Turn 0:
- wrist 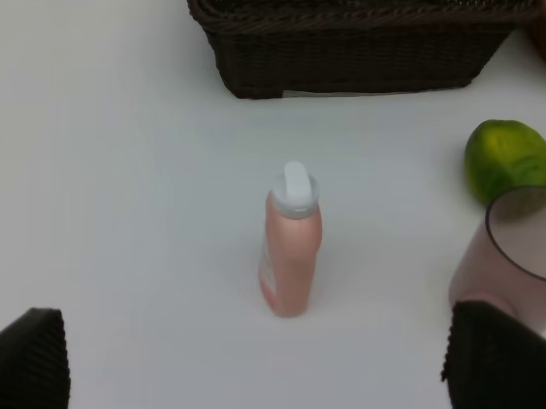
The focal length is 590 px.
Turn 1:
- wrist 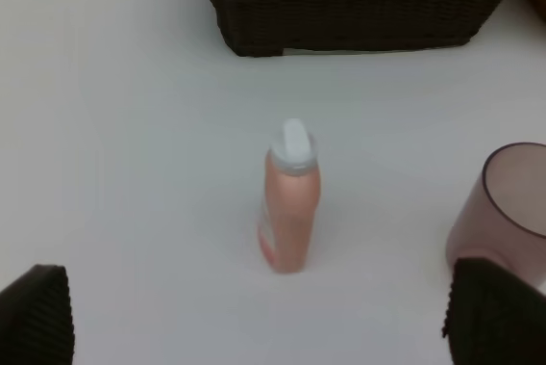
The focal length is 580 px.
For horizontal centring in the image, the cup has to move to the left.
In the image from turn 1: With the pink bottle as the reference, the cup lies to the right in the picture.
